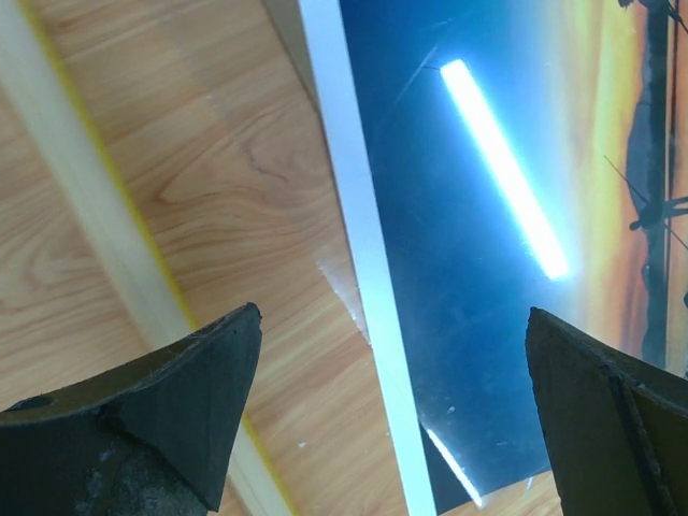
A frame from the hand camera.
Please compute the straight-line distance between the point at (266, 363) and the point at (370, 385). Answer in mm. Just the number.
57
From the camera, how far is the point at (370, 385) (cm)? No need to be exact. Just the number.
25
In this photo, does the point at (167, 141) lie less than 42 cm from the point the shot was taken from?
yep
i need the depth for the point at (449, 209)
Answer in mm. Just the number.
228
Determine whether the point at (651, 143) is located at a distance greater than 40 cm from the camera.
nope
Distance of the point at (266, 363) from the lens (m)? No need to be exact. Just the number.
0.23
